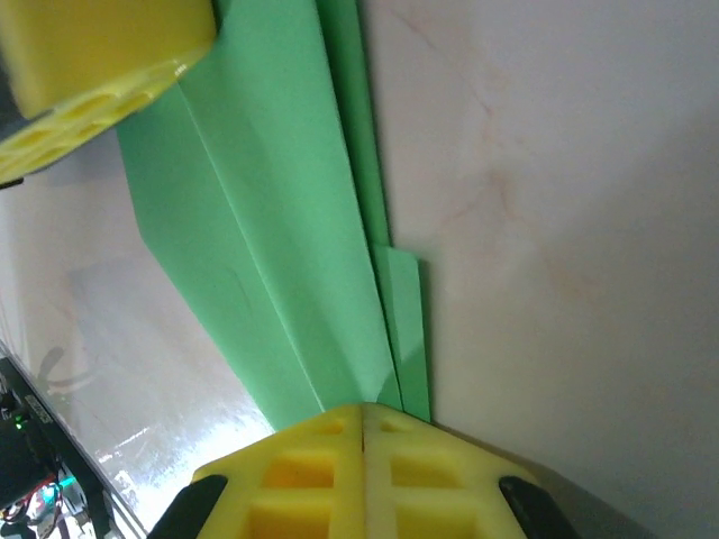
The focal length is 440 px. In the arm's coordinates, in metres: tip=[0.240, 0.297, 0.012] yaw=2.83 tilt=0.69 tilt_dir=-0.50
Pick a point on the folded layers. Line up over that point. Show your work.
Folded layers: pixel (281, 236)
Spot straight below the gripper: (369, 422)
Error right in the image: about -0.023 m
Error up in the image: about 0.038 m
Image right, in the arm's axes = (cos(yaw), sin(yaw)) = (cos(2.83), sin(2.83)) = (-0.952, 0.307)
Image up, in the arm's axes = (-sin(yaw), cos(yaw)) = (-0.307, -0.952)
Move = error right * image right + error up * image up = -0.023 * (-0.952, 0.307) + 0.038 * (-0.307, -0.952) = (0.010, -0.043) m
Goal = tip + move = (0.240, 0.297) + (0.010, -0.043) = (0.250, 0.254) m
Length of the move = sqrt(0.010^2 + (-0.043)^2) = 0.044 m
Lined up to begin with (within 0.02 m)? 0.044 >= 0.02, so no
